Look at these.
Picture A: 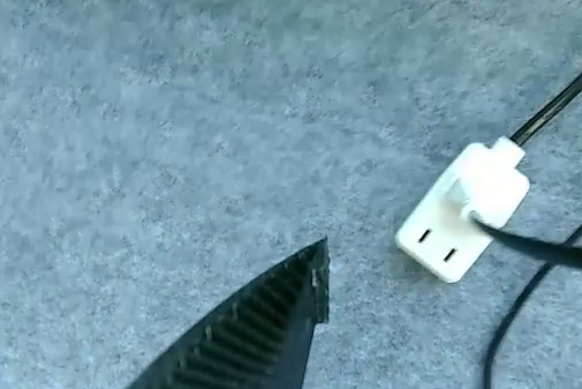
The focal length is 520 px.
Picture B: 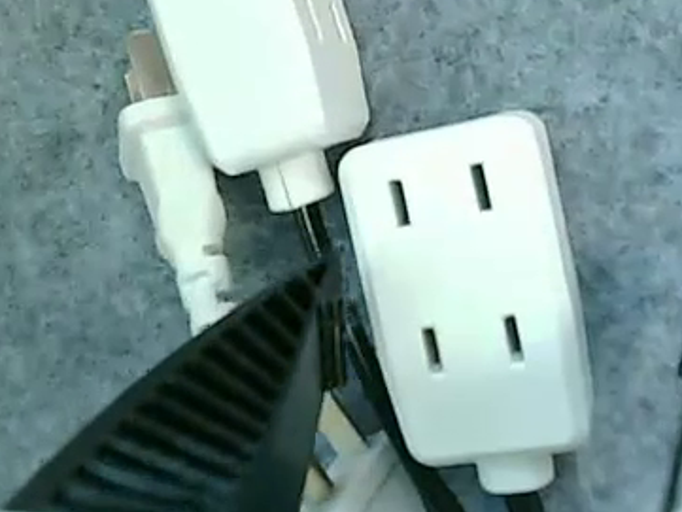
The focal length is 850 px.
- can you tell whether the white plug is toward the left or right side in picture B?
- Right
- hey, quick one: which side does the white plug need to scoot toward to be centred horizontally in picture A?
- Left
